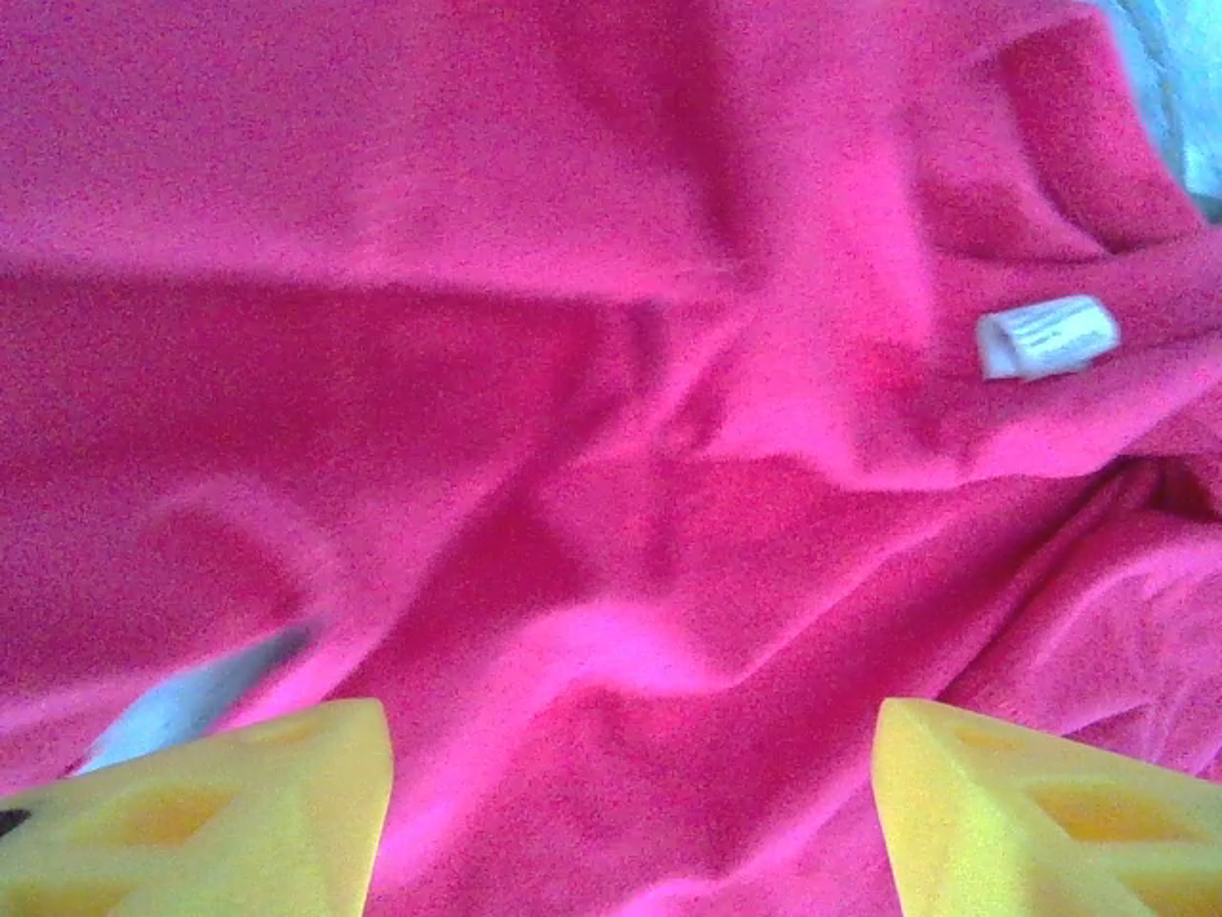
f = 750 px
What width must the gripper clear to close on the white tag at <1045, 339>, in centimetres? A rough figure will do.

2 centimetres.

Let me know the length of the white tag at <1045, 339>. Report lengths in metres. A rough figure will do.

0.04 metres.

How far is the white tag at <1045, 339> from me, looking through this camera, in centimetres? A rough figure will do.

18 centimetres.

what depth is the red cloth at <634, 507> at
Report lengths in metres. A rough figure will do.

0.16 metres.

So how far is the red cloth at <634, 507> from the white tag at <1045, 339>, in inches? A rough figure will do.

4 inches.

